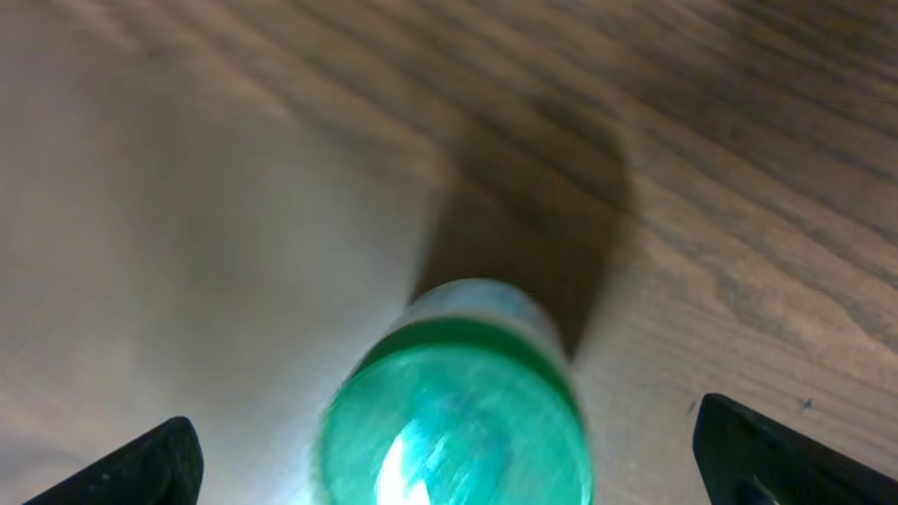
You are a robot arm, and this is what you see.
Operator: Find the distance between the green-lidded jar @ <454, 461> and the camera. Answer in inches. Reply in plain English.
Robot: Its depth is about 4.4 in.
Operator: What lateral and vertical jog brings the TCP onto the line toward the green-lidded jar @ <454, 461> (inches)? Reply in plain English.
Robot: 0.2 in right and 0.6 in down to line up with the green-lidded jar @ <454, 461>.
